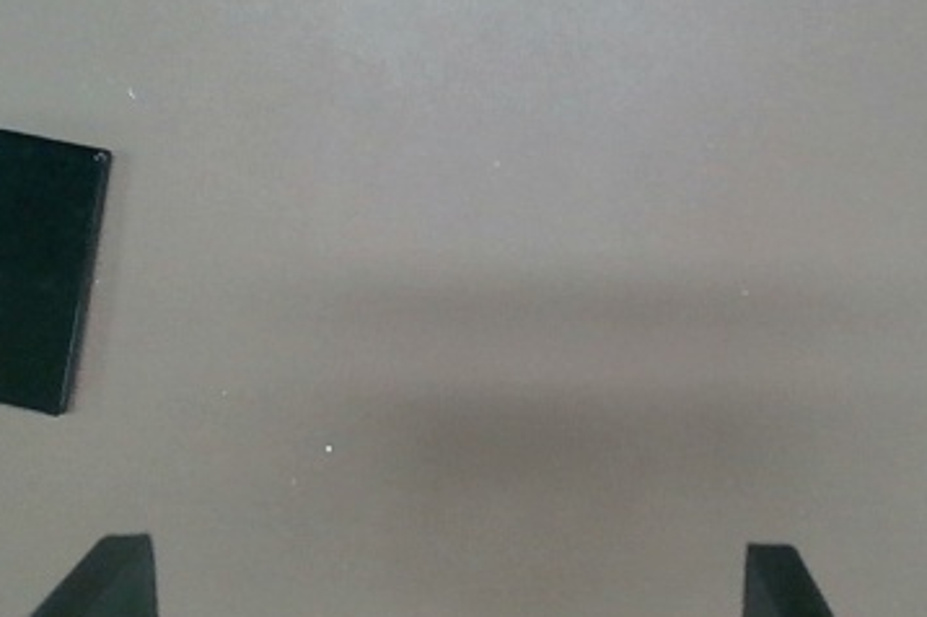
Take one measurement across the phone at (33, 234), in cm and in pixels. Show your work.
Actual size ≈ 15.5 cm
Edge pixels: (5, 402), (49, 141)
Apparent size = √((49 - 5)² + (402 - 141)²) = 265 px
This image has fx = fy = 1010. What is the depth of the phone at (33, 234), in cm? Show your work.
Depth = focal length × actual size / apparent size = 1010 × 15.5 / 265 = 59.1 cm
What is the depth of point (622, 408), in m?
0.585
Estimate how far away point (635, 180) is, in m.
0.571
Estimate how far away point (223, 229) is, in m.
0.578
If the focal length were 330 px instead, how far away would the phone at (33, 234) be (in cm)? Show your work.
Depth = focal length × actual size / apparent size = 330 × 15.5 / 265 = 19.3 cm
